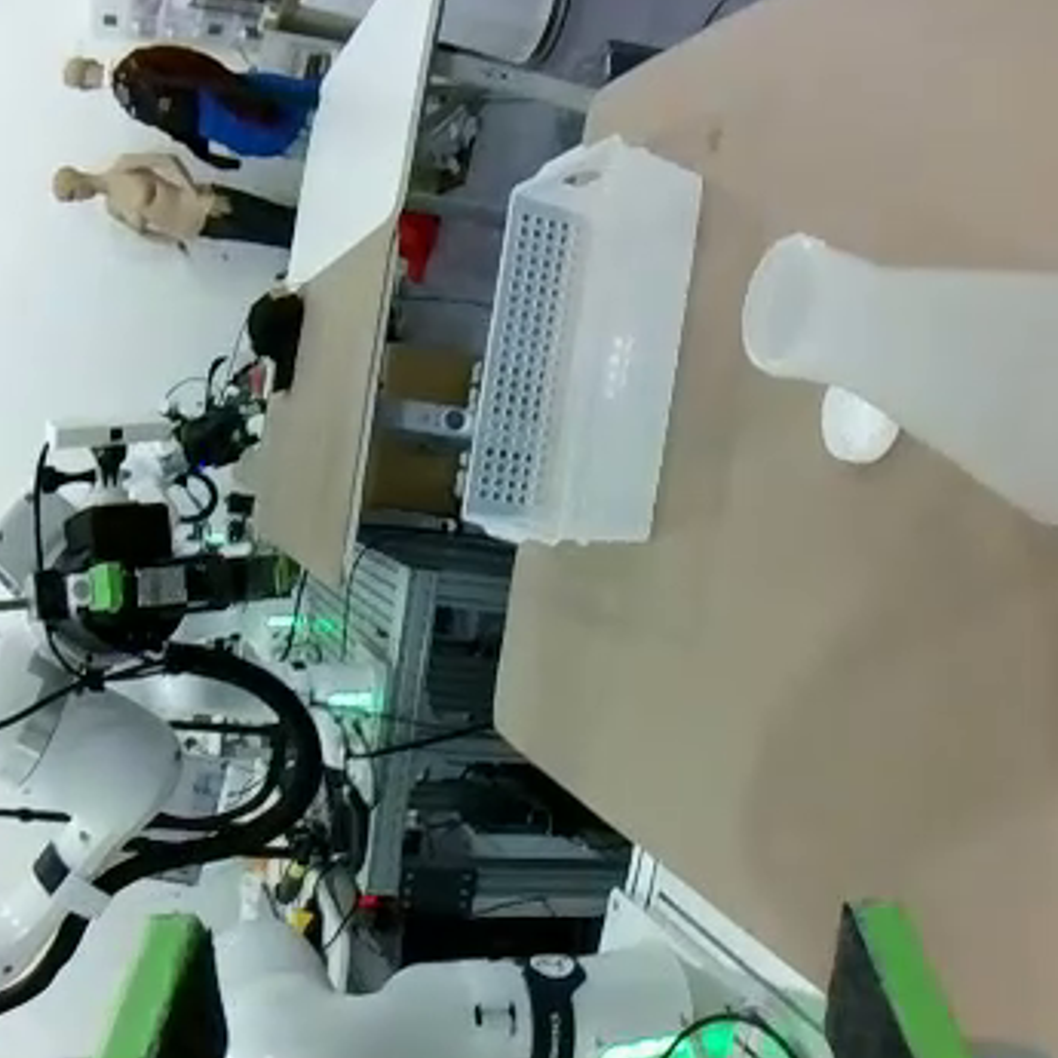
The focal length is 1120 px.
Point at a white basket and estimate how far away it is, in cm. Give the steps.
Location: (587, 489)
Opposite edges: (552, 540), (615, 140)
Span in pixels = √((615 − 552)² + (540 − 140)²) = 405 px
True span ≈ 27.9 cm
Depth = focal length × true span ÷ span in pixels = 1120 × 27.9 ÷ 405 = 77.2 cm
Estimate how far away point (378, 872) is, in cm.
193.2
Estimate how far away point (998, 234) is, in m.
0.468
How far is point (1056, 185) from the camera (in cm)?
43.1
